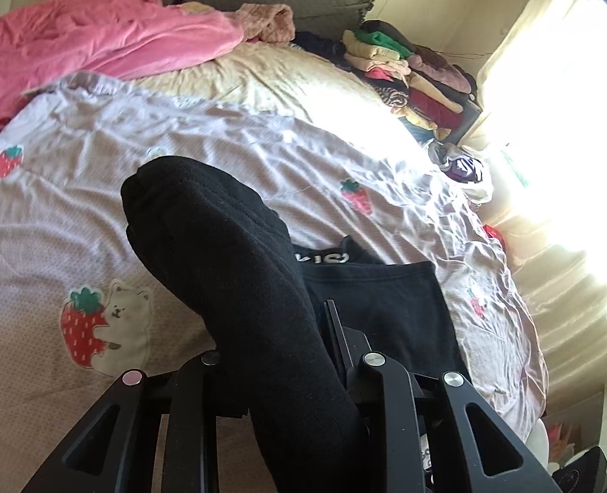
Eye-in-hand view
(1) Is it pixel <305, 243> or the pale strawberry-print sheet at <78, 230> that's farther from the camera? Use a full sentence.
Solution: Between the pale strawberry-print sheet at <78, 230> and pixel <305, 243>, the one that lies farther from the camera is pixel <305, 243>.
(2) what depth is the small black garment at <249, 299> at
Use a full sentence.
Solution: From the viewpoint of this photo, the small black garment at <249, 299> is 7.7 centimeters away.
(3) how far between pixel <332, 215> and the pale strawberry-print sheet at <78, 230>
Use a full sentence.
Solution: Pixel <332, 215> and the pale strawberry-print sheet at <78, 230> sit about 32.5 centimeters from each other.
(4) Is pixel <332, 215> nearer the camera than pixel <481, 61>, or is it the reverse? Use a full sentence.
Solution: Between pixel <332, 215> and pixel <481, 61>, the one that comes first in depth is pixel <332, 215>.
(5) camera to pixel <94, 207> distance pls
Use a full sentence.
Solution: The scene depth at pixel <94, 207> is 21.9 centimeters.
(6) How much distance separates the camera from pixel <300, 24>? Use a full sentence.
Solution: Seen from the camera, pixel <300, 24> lies at a depth of 127.9 centimeters.
